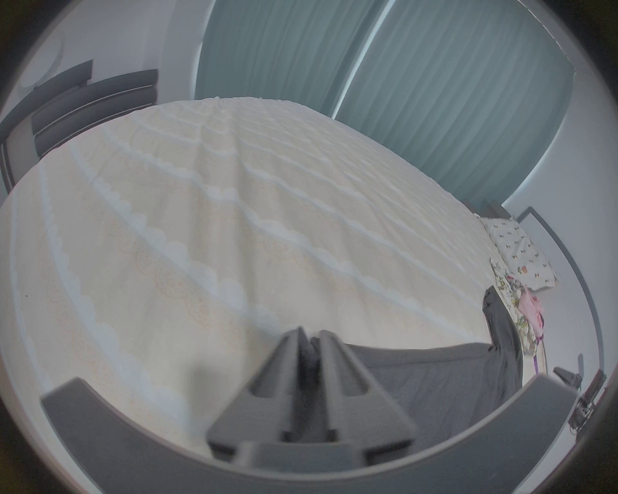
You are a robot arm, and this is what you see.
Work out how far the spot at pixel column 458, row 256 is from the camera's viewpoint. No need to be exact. 30 centimeters
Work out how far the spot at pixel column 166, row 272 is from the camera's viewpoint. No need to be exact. 9 centimeters
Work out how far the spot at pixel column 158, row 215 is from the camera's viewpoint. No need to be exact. 12 centimeters
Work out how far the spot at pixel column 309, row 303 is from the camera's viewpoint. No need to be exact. 12 centimeters
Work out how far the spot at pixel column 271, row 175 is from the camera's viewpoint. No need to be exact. 21 centimeters
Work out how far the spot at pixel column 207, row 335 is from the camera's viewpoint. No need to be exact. 8 centimeters
